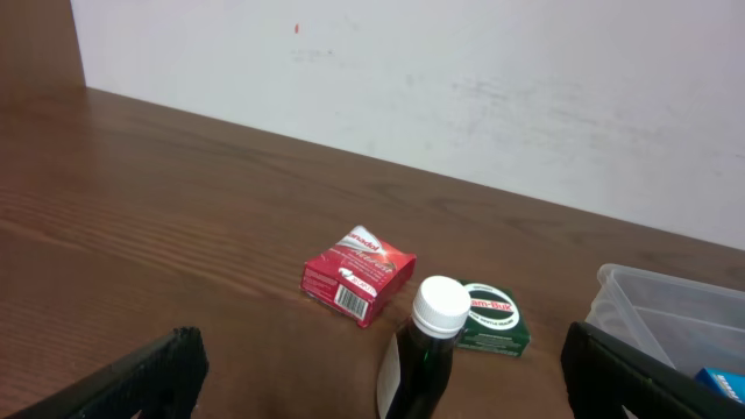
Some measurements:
Q: Which of the bottle at pixel 417,361 or the green packet at pixel 495,329 could the wrist camera touch with a shorter straight move?
A: The bottle
Q: After turning this image 90 degrees to the left, is the green packet at pixel 495,329 in the bottom or top half?
A: Top
